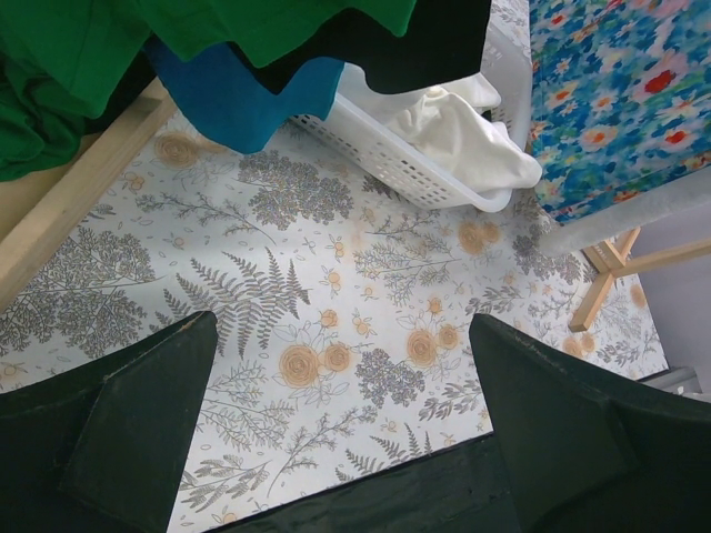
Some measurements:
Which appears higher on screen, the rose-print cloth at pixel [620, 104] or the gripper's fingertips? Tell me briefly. In the photo, the rose-print cloth at pixel [620, 104] appears higher than the gripper's fingertips.
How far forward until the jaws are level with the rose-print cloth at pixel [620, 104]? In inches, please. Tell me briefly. Close to 12.6 inches.
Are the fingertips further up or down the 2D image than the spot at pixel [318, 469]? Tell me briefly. The fingertips are further up in the 2D image.
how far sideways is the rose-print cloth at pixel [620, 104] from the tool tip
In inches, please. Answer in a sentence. That's 10.7 inches right.
